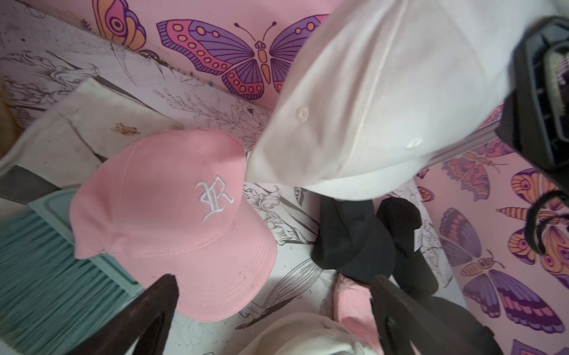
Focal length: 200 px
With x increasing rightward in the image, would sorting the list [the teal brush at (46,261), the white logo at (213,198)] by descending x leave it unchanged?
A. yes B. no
B
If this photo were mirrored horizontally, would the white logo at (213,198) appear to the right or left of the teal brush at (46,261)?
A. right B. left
B
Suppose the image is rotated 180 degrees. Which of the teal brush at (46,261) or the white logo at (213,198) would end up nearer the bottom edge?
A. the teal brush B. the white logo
B
